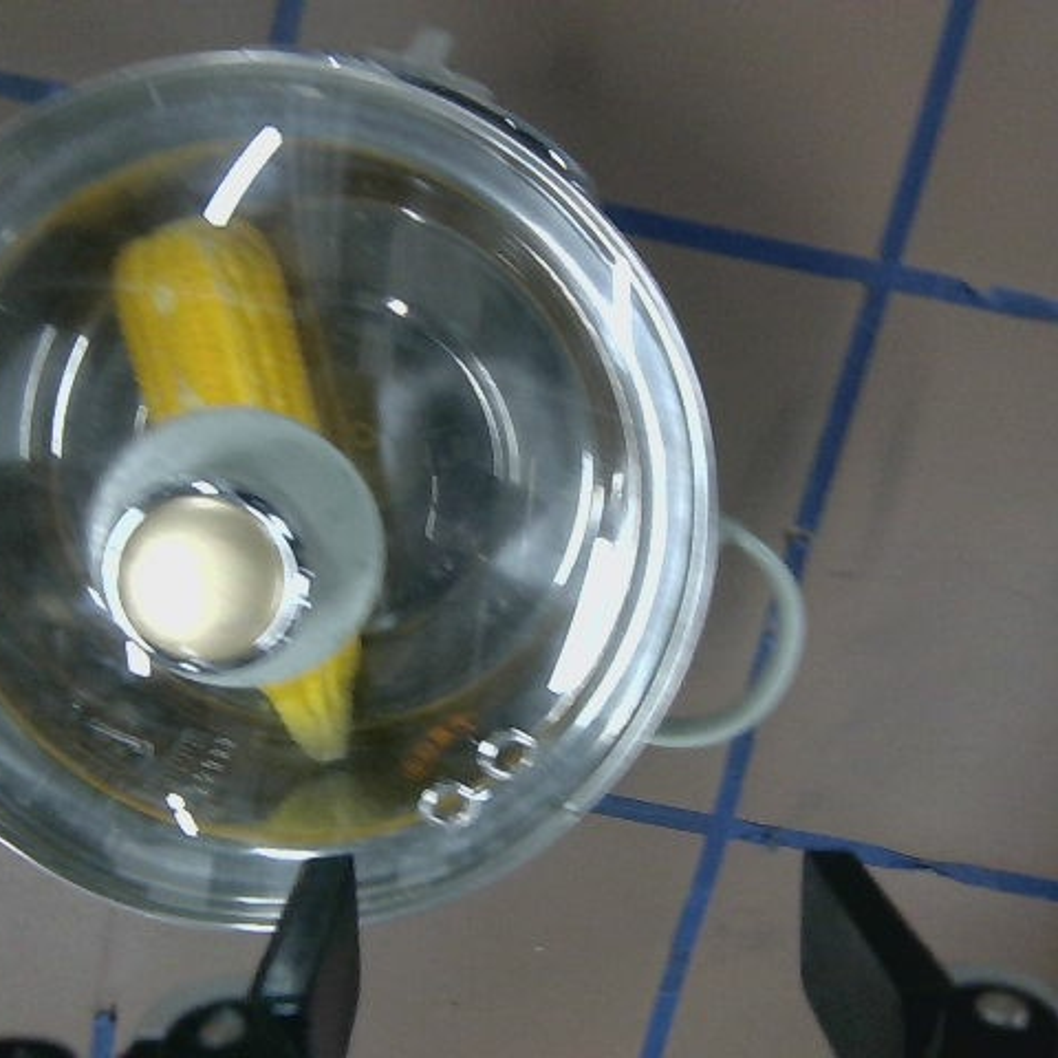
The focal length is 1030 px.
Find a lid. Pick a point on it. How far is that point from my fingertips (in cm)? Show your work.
Where the fingertips would meet: pixel (575, 898), depth ≈ 16.0 cm
Lid: pixel (519, 441), depth ≈ 35.5 cm
Forward = object depth − fingertip depth = 35.5 − 16.0 = 19.5 cm
Right of the fingertips ≈ -0.5 cm
Down from the fingertips ≈ -8.8 cm
Total distance = √(forward² + right² + down²) = √(19.5² + (-0.5)² + (-8.8)²) = 21.4 cm
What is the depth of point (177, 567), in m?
0.216
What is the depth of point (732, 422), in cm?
40.9
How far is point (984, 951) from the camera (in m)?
0.456
